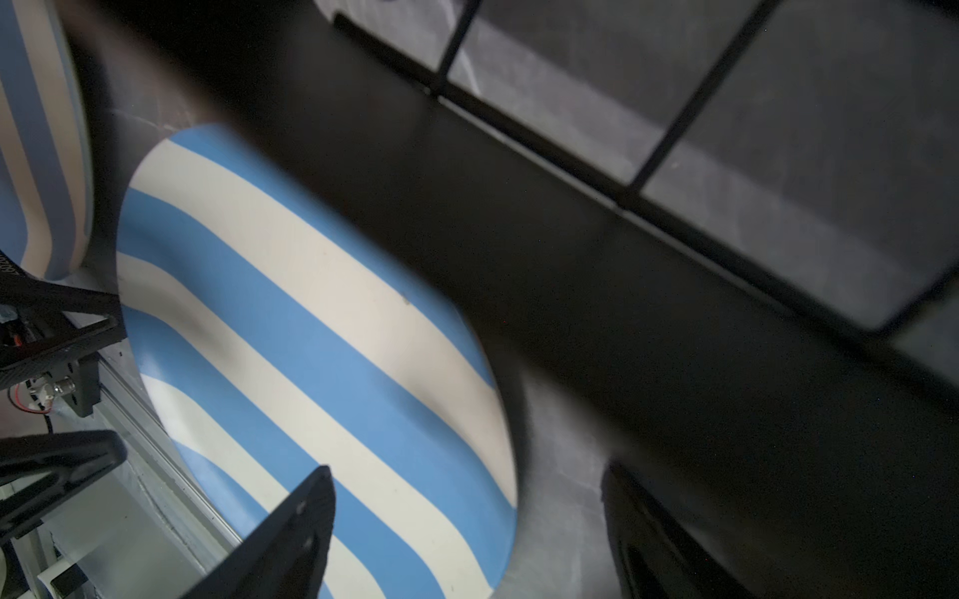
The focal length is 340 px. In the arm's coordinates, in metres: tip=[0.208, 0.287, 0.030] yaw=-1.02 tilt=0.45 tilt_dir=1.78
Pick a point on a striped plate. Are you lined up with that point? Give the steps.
Striped plate: at (307, 360)
Spot straight below the gripper: (482, 447)
Error right in the image ≈ -0.071 m
Error up in the image ≈ 0.013 m
Image right, in the arm's axes = (cos(yaw), sin(yaw)) = (cos(-1.02), sin(-1.02)) = (0.523, -0.852)
Image up, in the arm's axes = (-sin(yaw), cos(yaw)) = (0.852, 0.523)
Move = error right × image right + error up × image up = -0.071 × (0.523, -0.852) + 0.013 × (0.852, 0.523) = (-0.026, 0.067) m
Target = tip + move = (0.208, 0.287) + (-0.026, 0.067) = (0.182, 0.354) m
Length of the move = √((-0.026)² + 0.067²) = 0.072 m
Lined up (within 0.02 m)? 0.072 ≥ 0.02, so no
